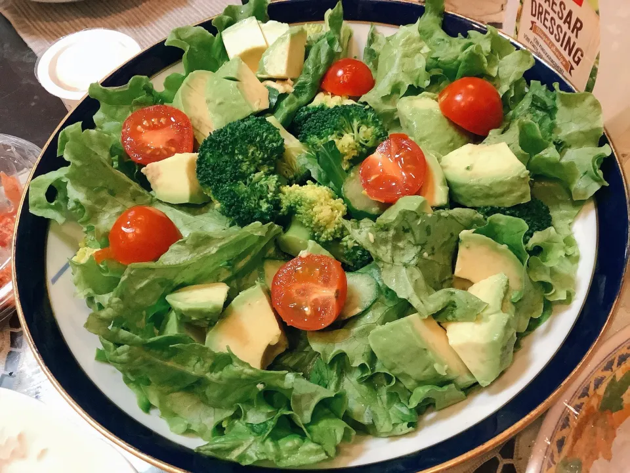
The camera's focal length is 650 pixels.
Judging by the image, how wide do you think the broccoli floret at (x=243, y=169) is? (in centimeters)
3.9 cm, roughly.
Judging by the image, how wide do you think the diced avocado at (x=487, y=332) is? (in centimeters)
2.4 cm, roughly.
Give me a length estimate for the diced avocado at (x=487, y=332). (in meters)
Around 0.035 m long.
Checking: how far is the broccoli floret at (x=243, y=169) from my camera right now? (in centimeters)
Its depth is about 24.5 cm.
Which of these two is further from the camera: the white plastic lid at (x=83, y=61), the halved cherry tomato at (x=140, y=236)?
It would be the white plastic lid.
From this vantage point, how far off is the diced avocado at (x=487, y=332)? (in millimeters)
The depth is 205 mm.
